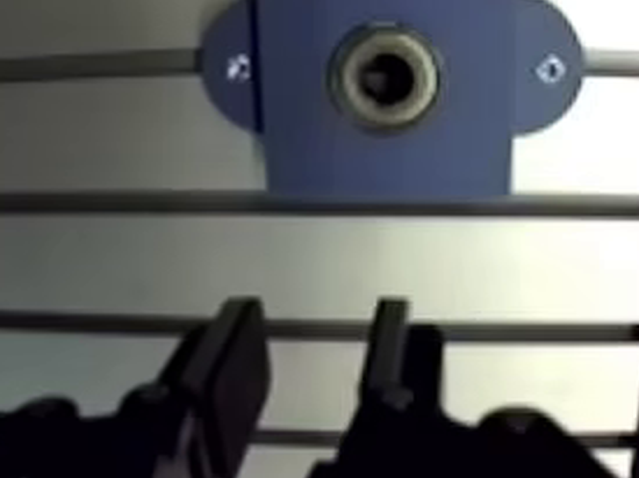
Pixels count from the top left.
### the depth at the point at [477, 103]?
254 mm

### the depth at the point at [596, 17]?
260 mm

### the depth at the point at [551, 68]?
261 mm

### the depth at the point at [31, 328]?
344 mm

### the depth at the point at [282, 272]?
313 mm

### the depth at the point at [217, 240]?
313 mm

